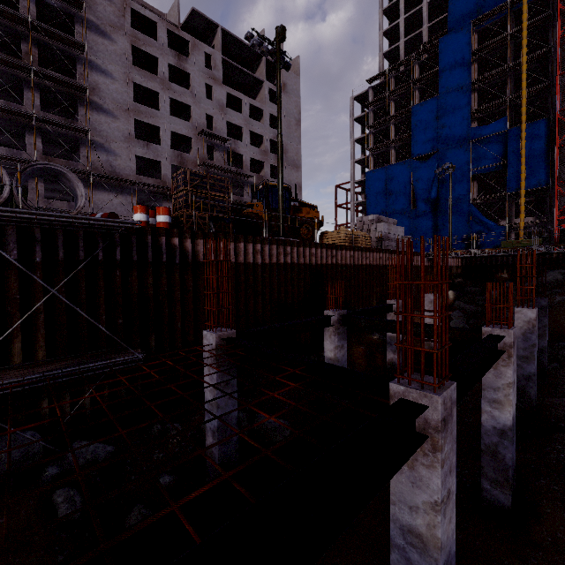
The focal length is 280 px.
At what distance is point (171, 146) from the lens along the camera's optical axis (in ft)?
129

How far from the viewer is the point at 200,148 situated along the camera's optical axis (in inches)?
1454

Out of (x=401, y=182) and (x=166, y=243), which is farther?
(x=401, y=182)

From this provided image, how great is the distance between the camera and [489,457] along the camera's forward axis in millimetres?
7090

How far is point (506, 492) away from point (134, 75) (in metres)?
43.3

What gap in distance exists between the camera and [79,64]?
27.9 m

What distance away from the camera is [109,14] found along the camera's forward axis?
29.7 metres

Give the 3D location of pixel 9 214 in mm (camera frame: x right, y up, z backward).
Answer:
(-6170, 1525, -6379)

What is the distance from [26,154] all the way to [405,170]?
1879 inches

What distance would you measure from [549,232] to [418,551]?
43519 mm

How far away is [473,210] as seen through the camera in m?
38.8

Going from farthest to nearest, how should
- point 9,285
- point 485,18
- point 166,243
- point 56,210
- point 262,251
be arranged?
point 485,18, point 56,210, point 262,251, point 166,243, point 9,285

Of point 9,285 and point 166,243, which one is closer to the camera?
point 9,285

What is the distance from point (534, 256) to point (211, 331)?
11.6m

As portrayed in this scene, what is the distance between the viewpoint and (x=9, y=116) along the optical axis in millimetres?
24594

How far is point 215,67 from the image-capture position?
126ft

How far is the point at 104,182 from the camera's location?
29562 millimetres

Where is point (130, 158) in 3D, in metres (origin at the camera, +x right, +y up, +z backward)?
(-16.82, 13.70, -31.20)

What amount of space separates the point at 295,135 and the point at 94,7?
96.9 ft

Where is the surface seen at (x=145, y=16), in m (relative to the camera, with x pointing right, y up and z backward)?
(-15.64, 30.33, -32.19)

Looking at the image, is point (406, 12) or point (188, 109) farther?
point (406, 12)

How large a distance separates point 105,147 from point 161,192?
6.68 meters

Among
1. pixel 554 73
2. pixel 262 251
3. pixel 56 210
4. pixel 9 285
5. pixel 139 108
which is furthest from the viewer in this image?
pixel 554 73
